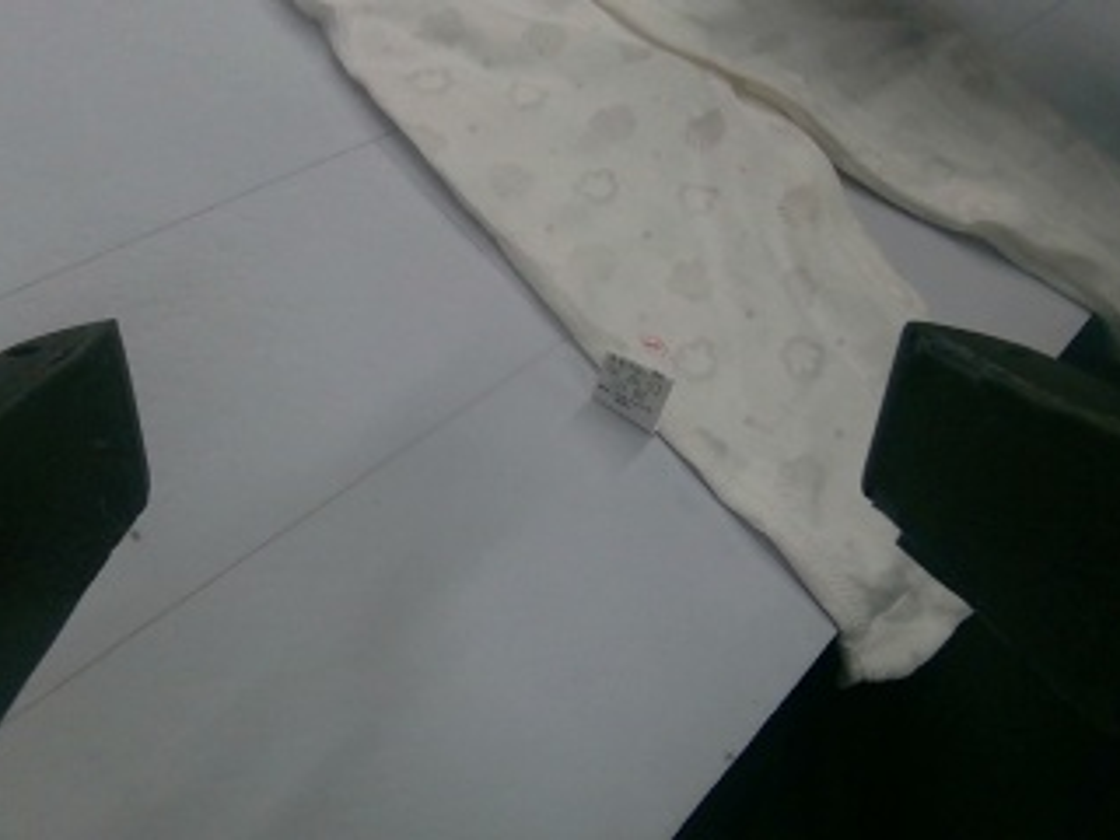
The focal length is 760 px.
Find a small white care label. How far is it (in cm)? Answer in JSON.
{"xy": [635, 390], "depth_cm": 20.4}
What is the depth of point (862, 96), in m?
0.31
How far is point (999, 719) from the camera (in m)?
0.20
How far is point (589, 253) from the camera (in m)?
0.24
